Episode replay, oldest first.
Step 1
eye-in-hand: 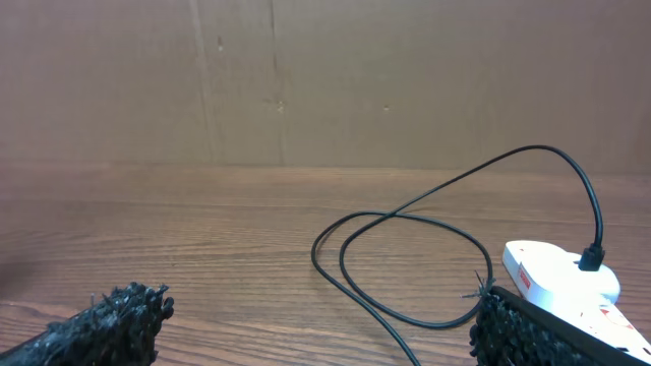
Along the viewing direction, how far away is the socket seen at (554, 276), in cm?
28 cm
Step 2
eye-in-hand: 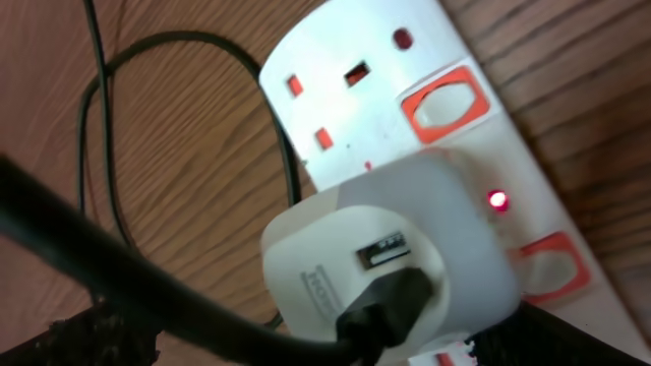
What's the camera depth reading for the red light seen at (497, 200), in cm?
9 cm
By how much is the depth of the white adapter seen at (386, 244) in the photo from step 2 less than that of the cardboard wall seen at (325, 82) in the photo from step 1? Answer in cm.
51 cm
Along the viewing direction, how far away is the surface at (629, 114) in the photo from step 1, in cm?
54 cm
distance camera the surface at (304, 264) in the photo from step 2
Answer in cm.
9 cm
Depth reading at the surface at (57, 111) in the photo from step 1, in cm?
67 cm
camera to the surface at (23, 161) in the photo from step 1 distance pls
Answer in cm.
73 cm
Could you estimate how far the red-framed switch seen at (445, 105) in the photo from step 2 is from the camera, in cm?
10 cm
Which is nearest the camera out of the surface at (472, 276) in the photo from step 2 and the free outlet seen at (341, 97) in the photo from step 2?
The surface at (472, 276) in the photo from step 2
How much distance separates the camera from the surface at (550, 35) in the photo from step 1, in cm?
51 cm
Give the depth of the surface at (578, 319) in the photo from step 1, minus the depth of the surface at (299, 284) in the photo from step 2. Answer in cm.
18 cm
